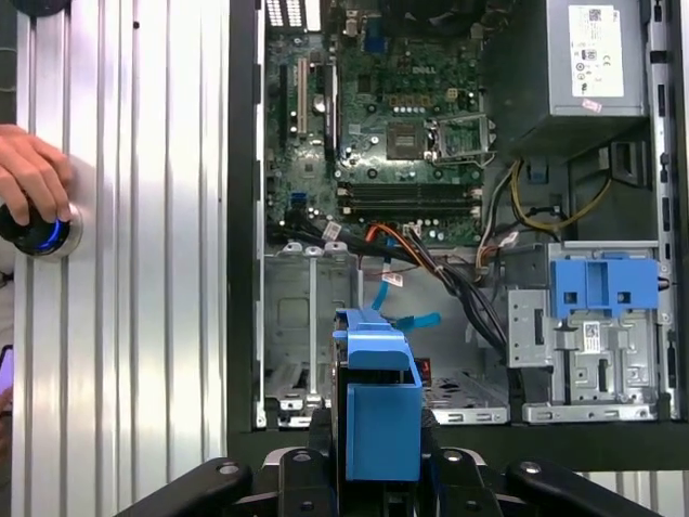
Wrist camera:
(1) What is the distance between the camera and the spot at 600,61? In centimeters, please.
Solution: 35.4
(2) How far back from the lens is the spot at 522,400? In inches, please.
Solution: 13.2
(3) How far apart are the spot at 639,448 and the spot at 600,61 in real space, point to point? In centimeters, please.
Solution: 31.0
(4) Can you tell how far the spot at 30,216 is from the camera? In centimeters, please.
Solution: 43.9
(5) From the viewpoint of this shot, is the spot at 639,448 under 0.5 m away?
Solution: Yep
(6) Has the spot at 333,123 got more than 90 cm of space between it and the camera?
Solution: Nope
